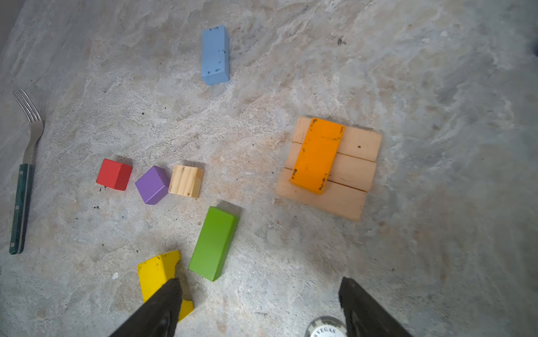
Using only one horizontal arrow key, which one, right or left, walks a crosshair from the purple cube at (x=152, y=184) onto the tower?
1) left
2) right
-> 2) right
When the yellow bar at (x=154, y=273) is pulled away from the tower, which side of the yellow bar at (x=154, y=273) goes first, left or right?
1) left
2) right
-> 1) left
If I slice the image with a vertical cut through the gripper, which piece, right or left, would not contain the green bar at (x=213, y=243)?
1) right
2) left
-> 1) right
To keep clear of the red cube at (x=114, y=174), which way should the gripper head, left or right, from the camera's view?
1) left
2) right
-> 2) right
